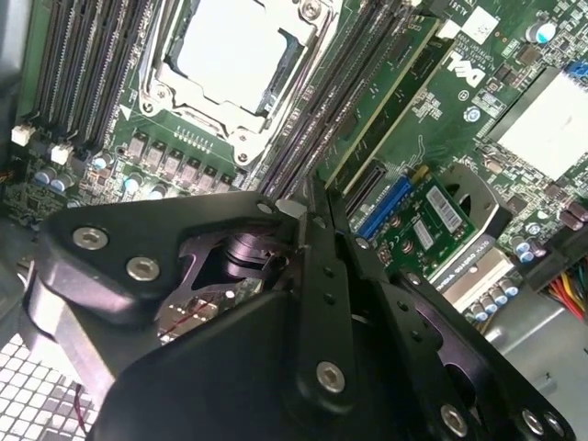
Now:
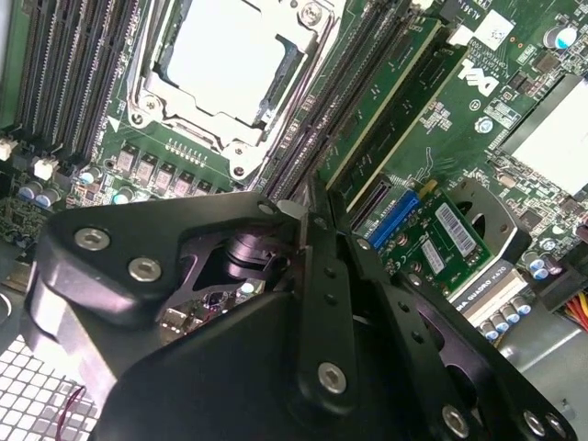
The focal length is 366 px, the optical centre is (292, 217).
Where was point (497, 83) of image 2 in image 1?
[484, 74]
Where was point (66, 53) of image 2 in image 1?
[83, 46]
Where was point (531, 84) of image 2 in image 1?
[515, 75]
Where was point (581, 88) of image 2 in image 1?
[560, 79]
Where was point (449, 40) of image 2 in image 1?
[438, 34]
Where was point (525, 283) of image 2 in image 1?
[511, 265]
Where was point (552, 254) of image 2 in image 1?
[538, 238]
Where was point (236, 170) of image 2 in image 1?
[240, 156]
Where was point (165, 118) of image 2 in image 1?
[175, 106]
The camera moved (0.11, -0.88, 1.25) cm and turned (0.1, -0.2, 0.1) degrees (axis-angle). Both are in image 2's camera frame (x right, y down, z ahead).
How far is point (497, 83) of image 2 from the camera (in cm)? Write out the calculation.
Same point in image 1: (484, 74)
Lens distortion: small
Corrected for the turn = (484, 74) rotated by (-0.1, 0.2, -0.1) degrees = (485, 74)
Parallax in x = 485 − 497 = -12 px
Pixels from centre = 485 − 292 = 193 px
Depth = (focal length × move right − pixels from centre × move ahead) ÷ parallax = (366 × 0.11 − 193 × 1.25) ÷ (-12) = (40.26 − 241.25) ÷ (-12) = -200.99 ÷ (-12) = 16.7 cm
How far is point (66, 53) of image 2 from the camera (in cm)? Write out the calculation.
Same point in image 1: (83, 46)
Lens distortion: small
Corrected for the turn = (83, 46) rotated by (-0.1, 0.2, -0.1) degrees = (85, 47)
Parallax in x = 85 − 66 = 19 px
Pixels from centre = 85 − 292 = -207 px
Depth = (focal length × move right − pixels from centre × move ahead) ÷ parallax = (366 × 0.11 − (-207) × 1.25) ÷ 19 = (40.26 − (-258.75)) ÷ 19 = 299.01 ÷ 19 = 15.7 cm
